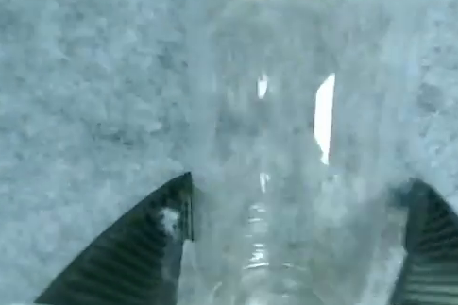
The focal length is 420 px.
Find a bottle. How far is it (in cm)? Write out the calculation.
Position in the image: (300, 47)
Edges: (193, 106), (406, 106)
Apparent span = 406 - 193 = 213 px
True span: about 5.5 cm
Depth = focal length * true span / apparent span = 420 * 5.5 / 213 = 10.8 cm
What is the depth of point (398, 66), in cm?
10.6
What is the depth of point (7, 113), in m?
0.11
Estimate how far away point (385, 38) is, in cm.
10.3
